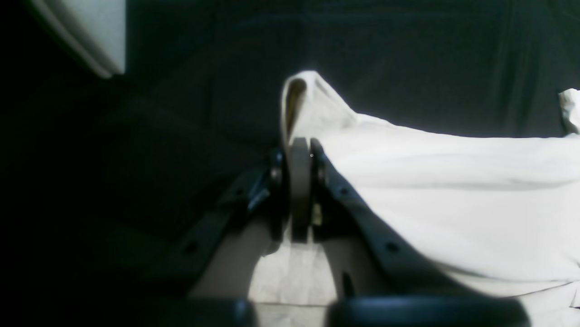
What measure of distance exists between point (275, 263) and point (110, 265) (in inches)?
5.51

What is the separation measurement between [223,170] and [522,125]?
363 millimetres

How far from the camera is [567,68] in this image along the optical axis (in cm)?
33.5

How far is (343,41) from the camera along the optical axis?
282 mm

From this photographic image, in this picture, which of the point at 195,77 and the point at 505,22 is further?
the point at 505,22

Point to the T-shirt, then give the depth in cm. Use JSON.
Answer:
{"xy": [435, 191], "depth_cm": 22.8}

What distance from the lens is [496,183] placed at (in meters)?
0.240

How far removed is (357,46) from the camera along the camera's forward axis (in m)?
0.284

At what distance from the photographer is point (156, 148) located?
8.95 inches

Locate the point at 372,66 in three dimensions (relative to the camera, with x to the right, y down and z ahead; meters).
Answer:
(0.090, -0.115, 0.283)

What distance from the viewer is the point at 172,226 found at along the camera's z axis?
0.715 ft

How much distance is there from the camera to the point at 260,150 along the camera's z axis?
24.0 cm

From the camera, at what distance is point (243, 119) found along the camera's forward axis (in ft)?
0.797

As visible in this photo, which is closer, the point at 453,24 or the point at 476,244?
the point at 476,244

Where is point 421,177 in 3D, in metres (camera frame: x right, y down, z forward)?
(0.115, 0.011, 0.224)

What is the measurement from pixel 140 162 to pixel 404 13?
34.2 centimetres

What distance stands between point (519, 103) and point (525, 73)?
0.050 m
